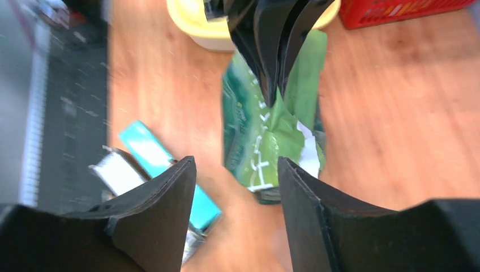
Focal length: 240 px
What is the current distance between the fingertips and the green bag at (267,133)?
Approx. 3.0 in
